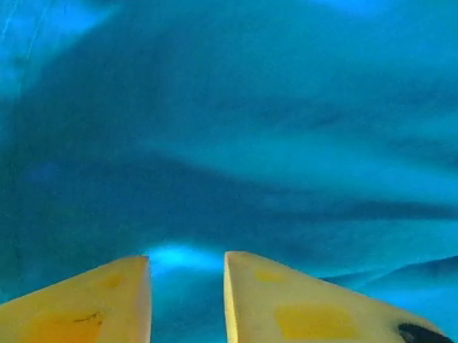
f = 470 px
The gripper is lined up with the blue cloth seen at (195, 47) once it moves 0.2cm to the right and 3.4cm up.
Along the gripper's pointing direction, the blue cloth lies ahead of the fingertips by 4.0cm.
